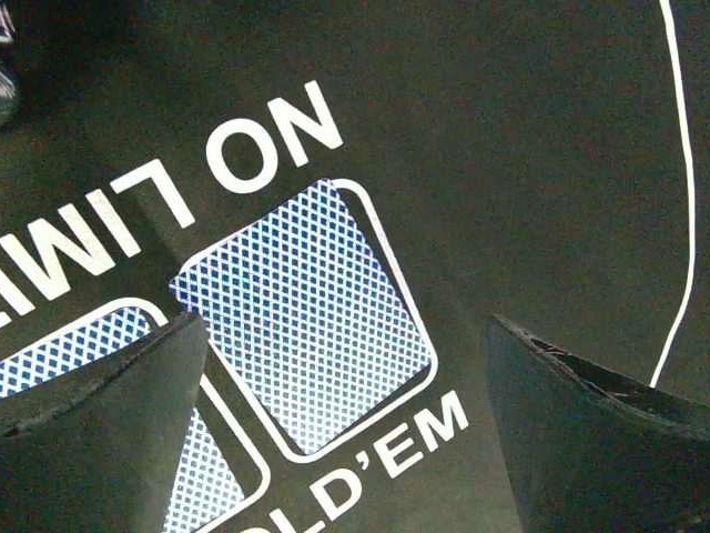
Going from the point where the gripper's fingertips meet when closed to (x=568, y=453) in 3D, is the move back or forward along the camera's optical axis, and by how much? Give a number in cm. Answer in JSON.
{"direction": "back", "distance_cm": 5.9}

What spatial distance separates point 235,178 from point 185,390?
0.065 meters

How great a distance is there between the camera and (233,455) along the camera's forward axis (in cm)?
17.2

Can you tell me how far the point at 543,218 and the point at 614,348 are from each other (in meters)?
0.087

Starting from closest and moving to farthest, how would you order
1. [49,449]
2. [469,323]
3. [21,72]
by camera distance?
[49,449] → [21,72] → [469,323]

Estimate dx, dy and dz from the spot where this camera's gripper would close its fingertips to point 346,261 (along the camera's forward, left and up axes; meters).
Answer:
(0.021, -0.003, 0.020)

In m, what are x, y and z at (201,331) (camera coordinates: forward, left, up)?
(0.146, 0.048, -0.020)

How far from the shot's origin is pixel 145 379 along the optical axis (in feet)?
0.347

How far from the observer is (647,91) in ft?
0.665

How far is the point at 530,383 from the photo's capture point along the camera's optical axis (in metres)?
0.107

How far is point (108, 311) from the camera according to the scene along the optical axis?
5.65 inches

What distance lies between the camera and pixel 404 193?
0.172 metres

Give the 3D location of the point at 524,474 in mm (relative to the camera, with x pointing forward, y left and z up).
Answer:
(113, -40, -49)

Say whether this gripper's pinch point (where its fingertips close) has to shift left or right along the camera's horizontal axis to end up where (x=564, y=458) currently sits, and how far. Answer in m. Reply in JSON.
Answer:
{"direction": "right", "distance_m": 0.046}

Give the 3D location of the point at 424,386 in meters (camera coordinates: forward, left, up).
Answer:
(0.198, -0.028, -0.050)

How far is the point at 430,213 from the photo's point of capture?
0.178 m

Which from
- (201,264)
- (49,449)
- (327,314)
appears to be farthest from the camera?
(327,314)

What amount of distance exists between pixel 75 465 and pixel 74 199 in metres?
0.082

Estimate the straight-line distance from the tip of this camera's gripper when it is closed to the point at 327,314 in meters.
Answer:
0.023

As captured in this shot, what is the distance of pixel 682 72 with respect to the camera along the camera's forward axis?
0.208m

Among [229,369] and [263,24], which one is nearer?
[263,24]

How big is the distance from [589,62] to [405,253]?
0.346 feet

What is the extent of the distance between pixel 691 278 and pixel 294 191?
0.214m

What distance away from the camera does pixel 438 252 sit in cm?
18.4

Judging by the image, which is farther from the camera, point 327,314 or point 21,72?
point 327,314
